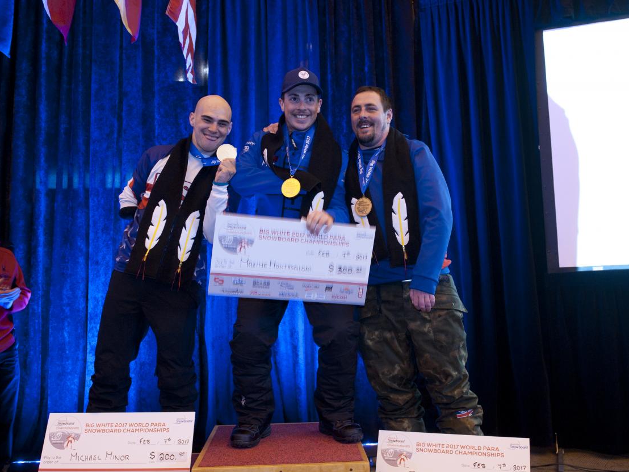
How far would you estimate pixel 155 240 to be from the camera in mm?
2323

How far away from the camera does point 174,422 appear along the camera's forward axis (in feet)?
6.21

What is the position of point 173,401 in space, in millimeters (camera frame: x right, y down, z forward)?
(-660, 773, 2279)

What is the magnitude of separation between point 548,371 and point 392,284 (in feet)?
5.10

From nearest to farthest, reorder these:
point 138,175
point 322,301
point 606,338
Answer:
1. point 322,301
2. point 138,175
3. point 606,338

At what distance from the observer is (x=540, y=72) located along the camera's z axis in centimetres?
322

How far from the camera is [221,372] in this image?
324cm

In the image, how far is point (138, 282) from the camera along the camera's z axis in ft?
7.66

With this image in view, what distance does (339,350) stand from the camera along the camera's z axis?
220 cm

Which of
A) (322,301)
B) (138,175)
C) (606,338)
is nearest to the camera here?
(322,301)

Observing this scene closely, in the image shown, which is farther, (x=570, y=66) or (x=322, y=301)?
(x=570, y=66)

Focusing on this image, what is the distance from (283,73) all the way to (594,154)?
6.91 feet

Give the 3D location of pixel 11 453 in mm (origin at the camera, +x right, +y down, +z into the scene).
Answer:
(-1741, 1247, 2785)

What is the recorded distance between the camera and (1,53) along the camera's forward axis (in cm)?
337

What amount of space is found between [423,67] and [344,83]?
576 mm

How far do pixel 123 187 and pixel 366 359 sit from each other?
2081 millimetres

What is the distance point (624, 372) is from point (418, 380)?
4.18 ft

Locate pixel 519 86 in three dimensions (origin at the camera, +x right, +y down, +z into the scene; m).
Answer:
(1.41, -1.03, 3.37)

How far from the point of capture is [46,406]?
3.13m

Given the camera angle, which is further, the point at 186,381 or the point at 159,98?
the point at 159,98

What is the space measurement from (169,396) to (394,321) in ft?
3.66

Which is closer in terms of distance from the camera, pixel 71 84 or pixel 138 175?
pixel 138 175

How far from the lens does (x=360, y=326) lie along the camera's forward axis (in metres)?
2.37
